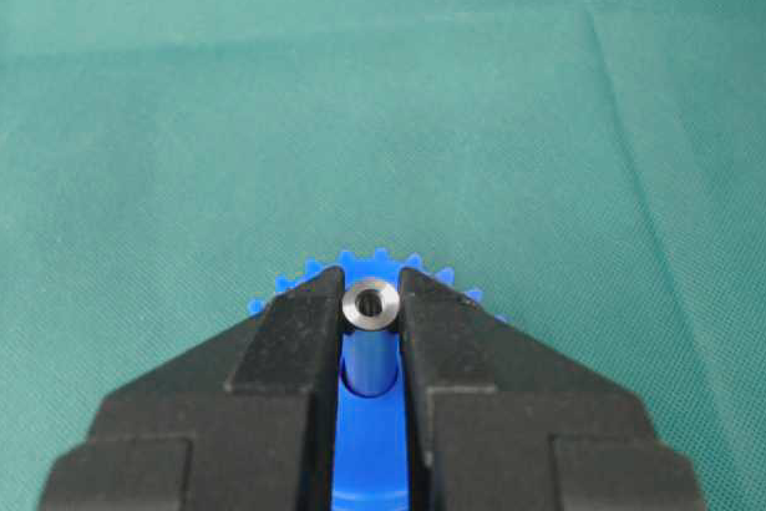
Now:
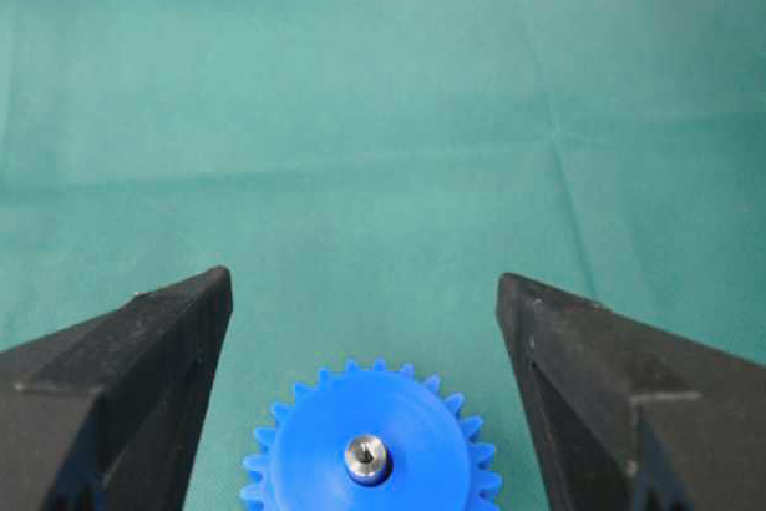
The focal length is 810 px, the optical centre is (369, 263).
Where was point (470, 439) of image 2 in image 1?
hidden
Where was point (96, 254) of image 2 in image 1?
[45, 135]
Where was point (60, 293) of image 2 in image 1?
[1, 179]
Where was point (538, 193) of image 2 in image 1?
[569, 64]
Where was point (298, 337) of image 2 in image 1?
[284, 229]
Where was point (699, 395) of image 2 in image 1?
on the gripper
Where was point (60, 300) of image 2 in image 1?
[1, 187]
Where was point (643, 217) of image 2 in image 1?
[693, 91]
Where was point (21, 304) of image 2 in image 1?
out of view
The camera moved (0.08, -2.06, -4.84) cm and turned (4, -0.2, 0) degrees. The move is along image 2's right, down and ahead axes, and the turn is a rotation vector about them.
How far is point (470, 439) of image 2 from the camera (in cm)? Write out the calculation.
In image 1: hidden, so can't triangulate
Estimated depth ≈ 25.2 cm
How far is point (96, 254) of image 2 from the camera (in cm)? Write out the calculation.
In image 1: (45, 135)
Lens distortion: small
Without the rotation = (45, 135) rotated by (-4, 0.2, 0) degrees = (51, 193)
Disparity in y = 193 − 254 = -61 px
Pixels from centre = 193 − 263 = -70 px
Depth = (focal length × move down − pixels from centre × move ahead) / disparity = (810 × (-2.06) − (-70) × (-4.84)) / (-61) = (-1668.6 − 338.8) / (-61) = -2007.4 / (-61) = 32.9 cm
